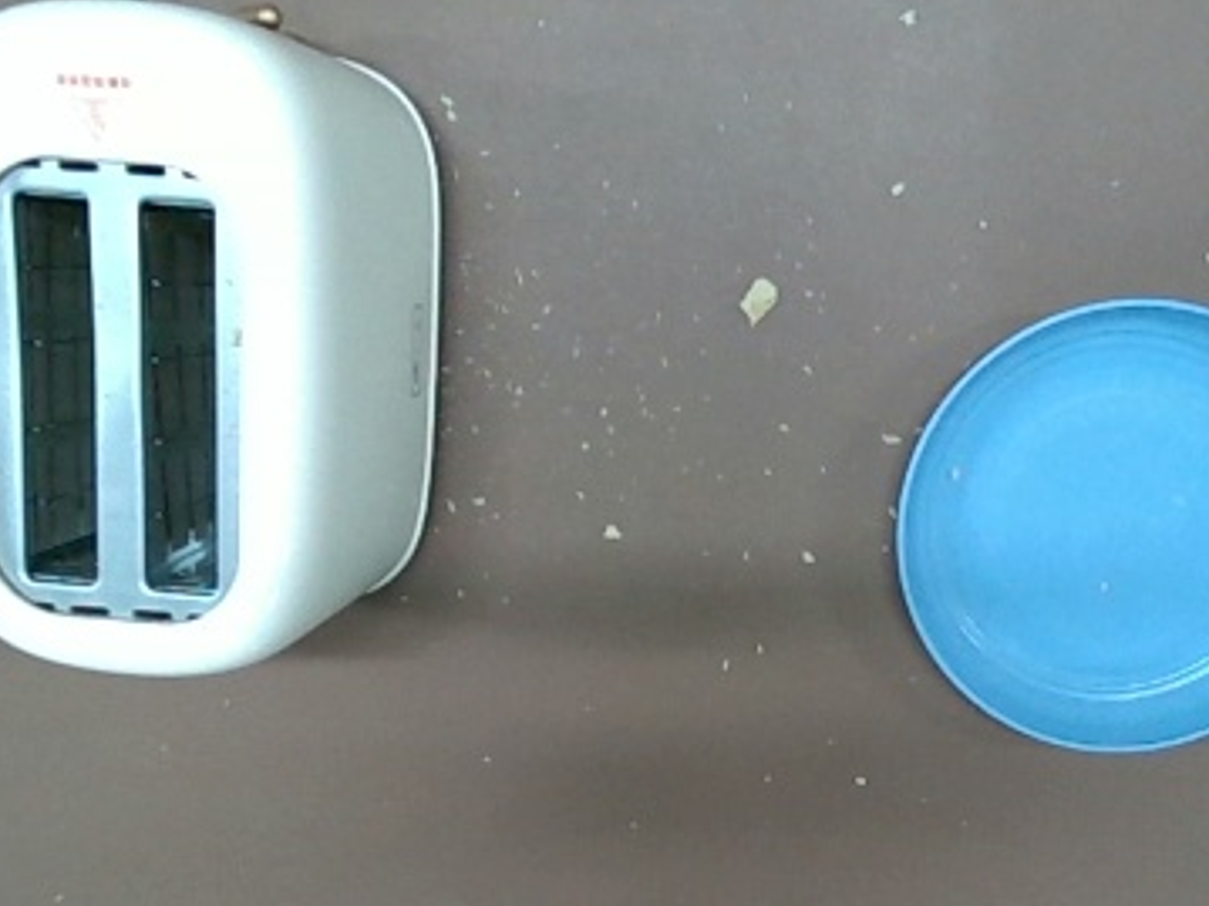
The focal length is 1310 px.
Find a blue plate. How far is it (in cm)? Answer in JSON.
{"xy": [1133, 486], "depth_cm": 57.1}
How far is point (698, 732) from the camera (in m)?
0.608
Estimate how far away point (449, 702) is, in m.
0.609
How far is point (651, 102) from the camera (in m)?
0.550
